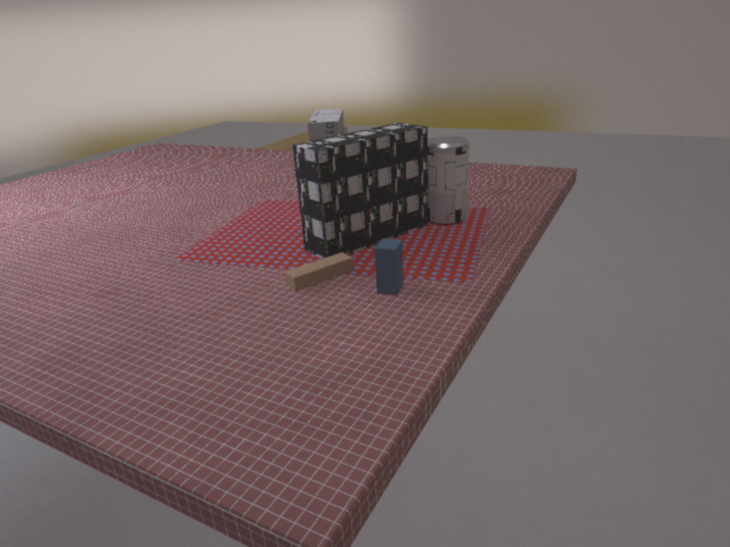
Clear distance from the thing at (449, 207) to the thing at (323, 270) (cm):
19
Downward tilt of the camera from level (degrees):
25
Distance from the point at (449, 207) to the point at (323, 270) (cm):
24
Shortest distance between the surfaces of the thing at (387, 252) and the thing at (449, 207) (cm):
20
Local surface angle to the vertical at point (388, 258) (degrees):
0
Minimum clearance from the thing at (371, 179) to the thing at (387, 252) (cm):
10
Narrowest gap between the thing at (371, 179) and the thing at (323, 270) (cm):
2
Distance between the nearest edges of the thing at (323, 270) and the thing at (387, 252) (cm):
5
